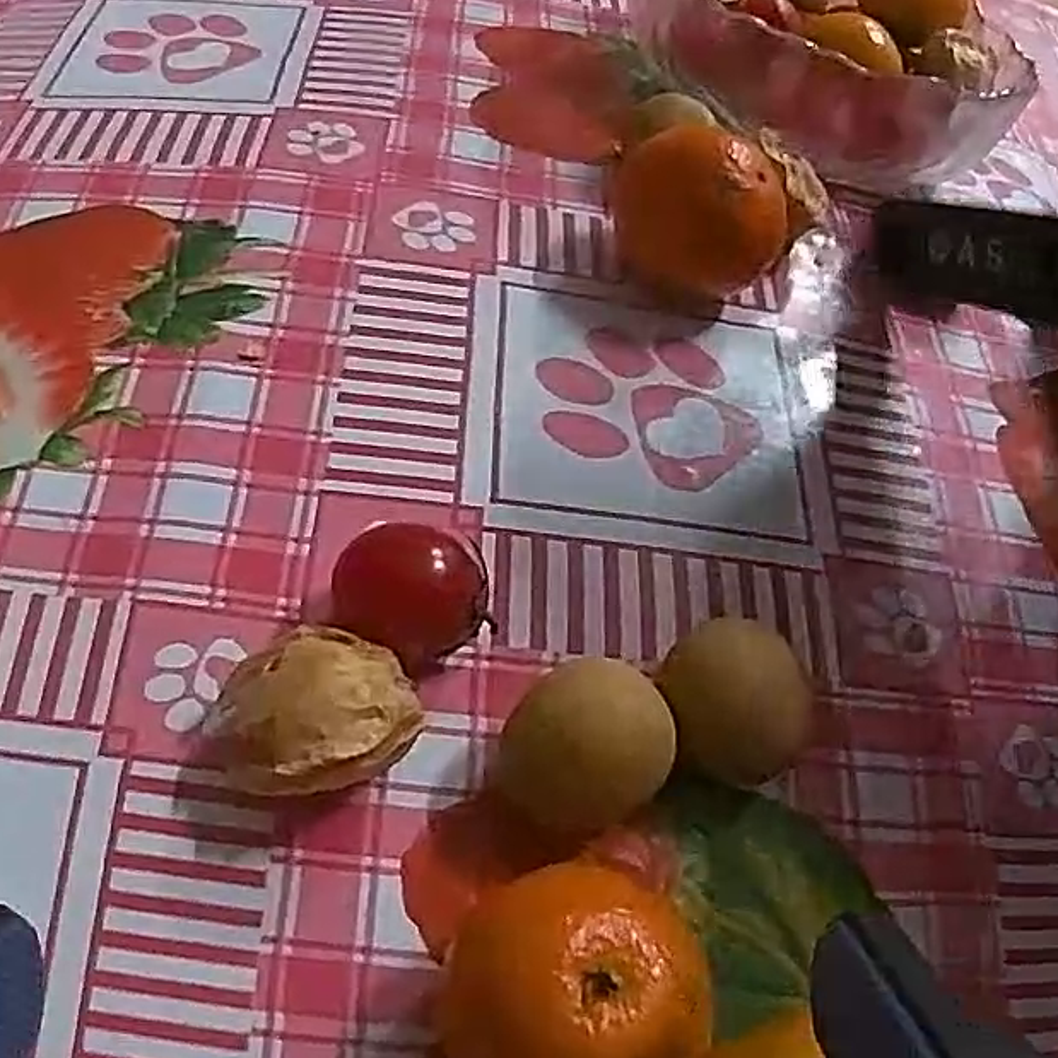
To put the orange seen at [570, 1010] where the small red fruit seen at [409, 587] is, should it go right or left in the photo?
=> Left
Horizontal position check: is the tan husked fruit seen at [588, 740] right or left of the small red fruit seen at [409, 587] in the image?
=> Right
Based on the image, is the tan husked fruit seen at [588, 740] more than 40 mm across? Return a boolean.
=> False
Take the tan husked fruit seen at [588, 740] as the reference point: in the frame, is the orange seen at [570, 1010] up or down from it?
=> Down
As seen in the frame, should the orange seen at [570, 1010] be carried up or down to reach the small red fruit seen at [409, 587]?
=> Up
